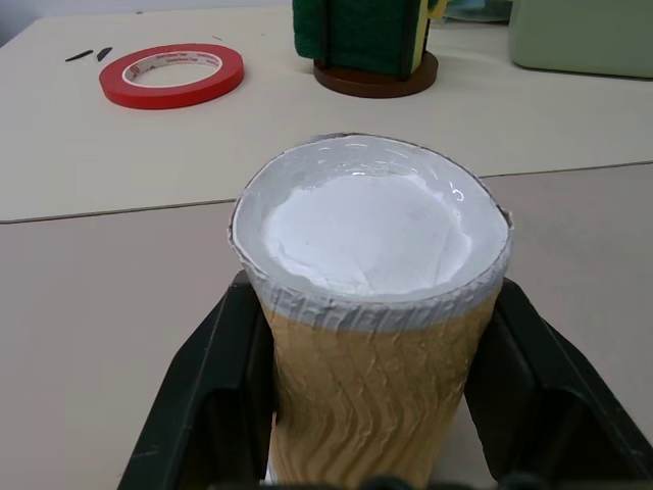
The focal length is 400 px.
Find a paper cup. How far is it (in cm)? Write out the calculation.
Position in the image: (370, 242)
Edge pixels: (262, 304), (487, 321)
Size in the image = √((487 - 262)² + (321 - 304)²) = 226 px
Real size ≈ 3.8 cm
Depth = focal length · real size / size in the image = 400 · 3.8 / 226 = 6.7 cm
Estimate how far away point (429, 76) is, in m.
0.320
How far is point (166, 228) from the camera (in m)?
0.197
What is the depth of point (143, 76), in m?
0.340
